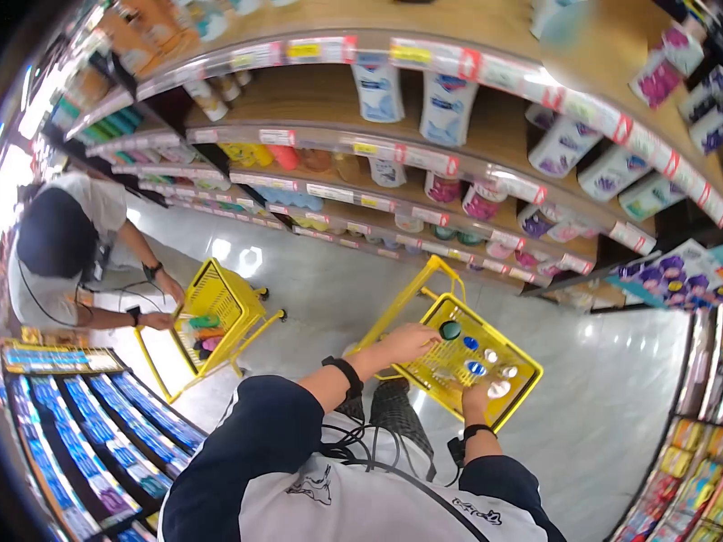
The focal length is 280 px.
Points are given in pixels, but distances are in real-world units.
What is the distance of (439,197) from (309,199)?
1.577 feet

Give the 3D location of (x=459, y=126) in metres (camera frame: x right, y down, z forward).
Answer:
(0.143, -0.227, 0.369)

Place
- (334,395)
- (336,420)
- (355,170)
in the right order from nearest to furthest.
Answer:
(334,395)
(336,420)
(355,170)

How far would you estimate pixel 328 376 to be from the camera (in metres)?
0.397

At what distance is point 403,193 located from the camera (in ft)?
2.238

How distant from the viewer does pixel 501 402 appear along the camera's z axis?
2.548 ft

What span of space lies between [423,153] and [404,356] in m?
0.360

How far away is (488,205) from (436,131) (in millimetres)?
249

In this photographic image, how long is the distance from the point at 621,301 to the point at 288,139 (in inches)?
51.73

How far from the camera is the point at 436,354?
997 millimetres

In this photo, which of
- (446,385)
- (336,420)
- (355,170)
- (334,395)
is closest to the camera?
(334,395)

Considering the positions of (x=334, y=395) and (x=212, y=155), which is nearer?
(x=334, y=395)

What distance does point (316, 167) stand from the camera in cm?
70.2

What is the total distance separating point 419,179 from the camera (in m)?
0.678

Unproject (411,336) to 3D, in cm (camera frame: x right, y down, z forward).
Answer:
(9.4, 12.4, 51.0)

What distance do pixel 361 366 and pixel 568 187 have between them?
497 millimetres

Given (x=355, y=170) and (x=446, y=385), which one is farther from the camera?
(x=446, y=385)

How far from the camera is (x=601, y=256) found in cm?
58.3

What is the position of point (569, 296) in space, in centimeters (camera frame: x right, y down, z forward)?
(96.5, 11.0, 102.7)

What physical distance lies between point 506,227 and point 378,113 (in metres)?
0.456

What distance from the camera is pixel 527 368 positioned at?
2.524 feet

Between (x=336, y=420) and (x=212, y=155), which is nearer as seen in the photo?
(x=336, y=420)

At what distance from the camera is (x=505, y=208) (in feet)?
2.079
